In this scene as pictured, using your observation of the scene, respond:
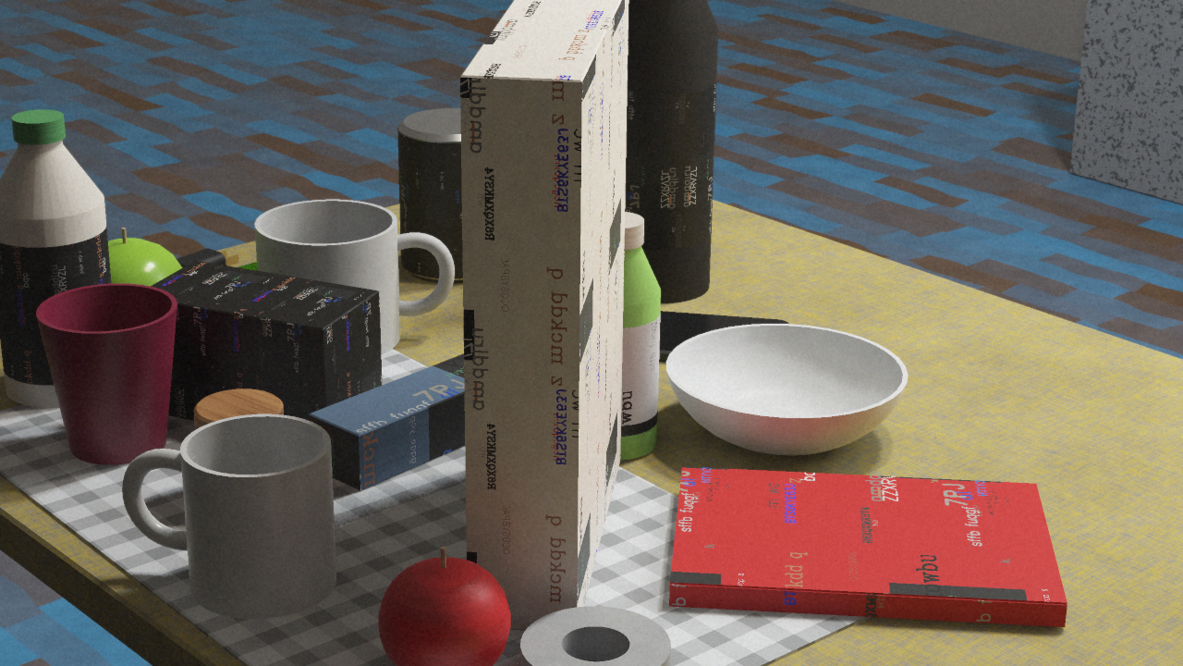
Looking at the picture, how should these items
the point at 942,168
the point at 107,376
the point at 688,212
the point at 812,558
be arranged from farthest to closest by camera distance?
1. the point at 942,168
2. the point at 688,212
3. the point at 107,376
4. the point at 812,558

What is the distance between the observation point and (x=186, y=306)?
1.204 meters

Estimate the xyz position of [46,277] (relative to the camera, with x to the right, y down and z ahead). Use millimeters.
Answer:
(-323, -33, 1216)

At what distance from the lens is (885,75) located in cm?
442.2

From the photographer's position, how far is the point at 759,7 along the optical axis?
5.002 m

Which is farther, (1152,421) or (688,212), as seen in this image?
(688,212)

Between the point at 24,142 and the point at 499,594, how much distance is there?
1.481 ft

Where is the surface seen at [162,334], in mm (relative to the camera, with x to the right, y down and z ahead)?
(-242, 1, 1156)

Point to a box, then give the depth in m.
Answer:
(543, 294), 0.940 m

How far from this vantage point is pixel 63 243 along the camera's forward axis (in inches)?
47.73

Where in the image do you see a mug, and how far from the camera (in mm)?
[249, 518], 994 mm

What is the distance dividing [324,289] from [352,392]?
0.215 ft

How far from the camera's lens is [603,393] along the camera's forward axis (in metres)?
1.071

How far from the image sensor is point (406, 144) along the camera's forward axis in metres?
1.431

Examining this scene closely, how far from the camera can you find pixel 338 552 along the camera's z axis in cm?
108.0

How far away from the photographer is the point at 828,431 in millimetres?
1159

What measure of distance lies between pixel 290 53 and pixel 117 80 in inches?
16.12

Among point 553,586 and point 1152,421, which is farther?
point 1152,421

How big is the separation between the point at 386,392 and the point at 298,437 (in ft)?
0.466
